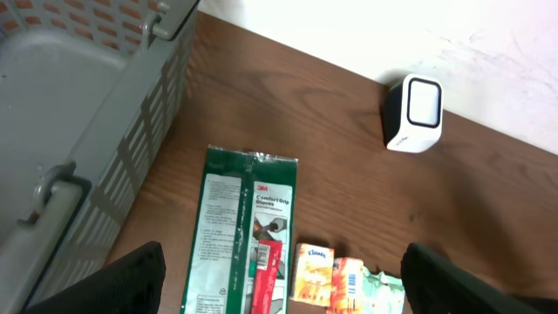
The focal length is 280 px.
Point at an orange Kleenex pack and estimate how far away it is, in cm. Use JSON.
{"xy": [327, 276], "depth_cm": 38.1}
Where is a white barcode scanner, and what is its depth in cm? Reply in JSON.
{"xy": [415, 113], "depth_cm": 49.1}
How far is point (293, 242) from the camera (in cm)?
41.8
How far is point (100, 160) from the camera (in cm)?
17.5
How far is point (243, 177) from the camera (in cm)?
42.3
